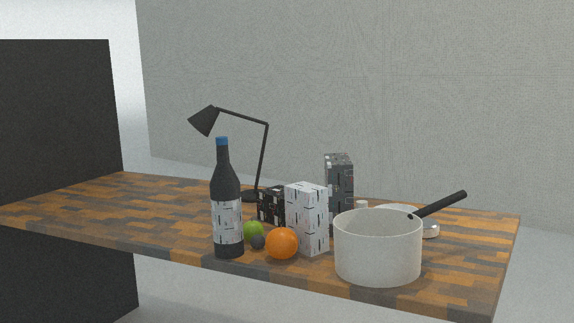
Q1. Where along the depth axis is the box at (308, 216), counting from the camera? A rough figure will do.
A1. 1.2 meters

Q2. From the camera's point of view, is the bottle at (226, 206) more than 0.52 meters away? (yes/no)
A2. yes

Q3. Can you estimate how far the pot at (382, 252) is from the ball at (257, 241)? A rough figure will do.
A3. 0.4 meters

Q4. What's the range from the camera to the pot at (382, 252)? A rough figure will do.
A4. 1.0 meters

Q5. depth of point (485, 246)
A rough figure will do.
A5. 1.3 meters

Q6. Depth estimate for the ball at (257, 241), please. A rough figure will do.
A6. 1.3 meters

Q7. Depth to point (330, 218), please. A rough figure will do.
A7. 1.3 meters

